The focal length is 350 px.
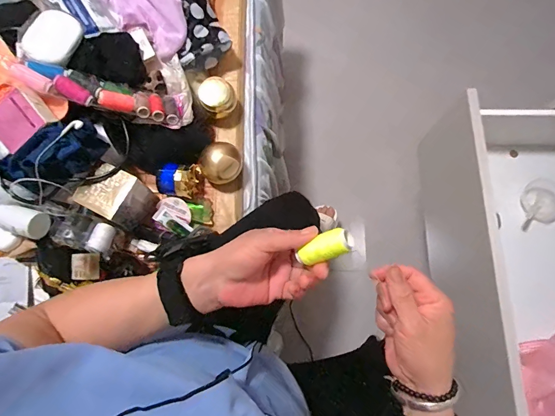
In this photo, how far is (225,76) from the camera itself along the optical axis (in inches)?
28.03

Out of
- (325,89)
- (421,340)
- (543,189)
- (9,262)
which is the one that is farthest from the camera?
(325,89)

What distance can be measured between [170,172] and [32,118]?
0.212 meters

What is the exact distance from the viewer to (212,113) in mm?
673

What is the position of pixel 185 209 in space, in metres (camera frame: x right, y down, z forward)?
(-0.171, 0.003, 0.648)

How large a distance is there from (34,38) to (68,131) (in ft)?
0.529

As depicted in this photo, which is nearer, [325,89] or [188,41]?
[188,41]

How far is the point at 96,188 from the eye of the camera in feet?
1.819

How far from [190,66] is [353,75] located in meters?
1.164

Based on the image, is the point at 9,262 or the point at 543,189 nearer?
the point at 9,262

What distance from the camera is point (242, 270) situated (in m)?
0.333

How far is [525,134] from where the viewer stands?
848 mm

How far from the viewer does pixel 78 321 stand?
34.5 cm

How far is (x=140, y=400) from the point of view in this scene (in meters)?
0.221

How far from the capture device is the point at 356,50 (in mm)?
1624

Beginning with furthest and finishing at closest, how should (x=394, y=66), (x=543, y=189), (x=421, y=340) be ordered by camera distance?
(x=394, y=66), (x=543, y=189), (x=421, y=340)

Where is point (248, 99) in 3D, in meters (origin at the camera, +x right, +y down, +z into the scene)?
(-0.059, -0.218, 0.712)

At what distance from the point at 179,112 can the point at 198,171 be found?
0.108 meters

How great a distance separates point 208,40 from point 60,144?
0.327 m

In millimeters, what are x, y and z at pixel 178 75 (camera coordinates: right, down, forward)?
(-178, -236, 629)

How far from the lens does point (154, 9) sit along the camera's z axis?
2.142 ft

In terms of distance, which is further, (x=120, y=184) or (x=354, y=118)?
(x=354, y=118)

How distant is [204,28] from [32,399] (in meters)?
0.642
